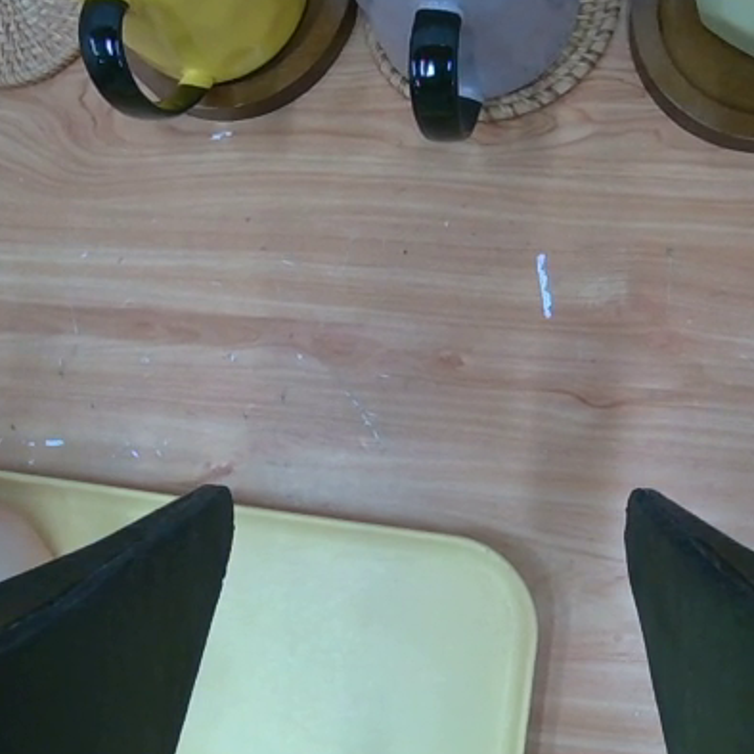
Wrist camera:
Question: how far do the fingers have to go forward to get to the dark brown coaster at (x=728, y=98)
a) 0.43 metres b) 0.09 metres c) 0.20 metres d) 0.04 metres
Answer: c

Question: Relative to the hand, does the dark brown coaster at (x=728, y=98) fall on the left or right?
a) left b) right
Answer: b

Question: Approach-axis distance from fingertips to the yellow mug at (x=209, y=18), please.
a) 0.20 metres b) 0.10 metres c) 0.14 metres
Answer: a

